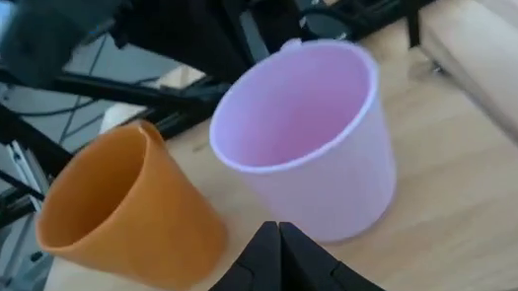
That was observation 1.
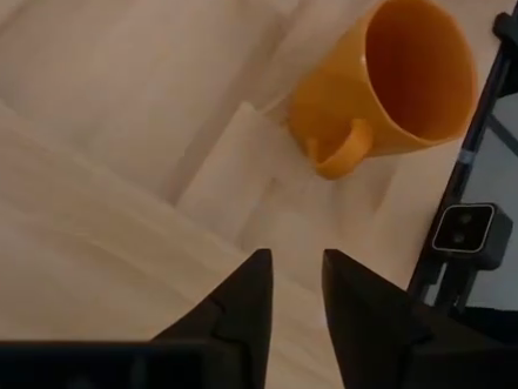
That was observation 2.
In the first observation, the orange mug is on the left.
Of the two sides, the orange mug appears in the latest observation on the right.
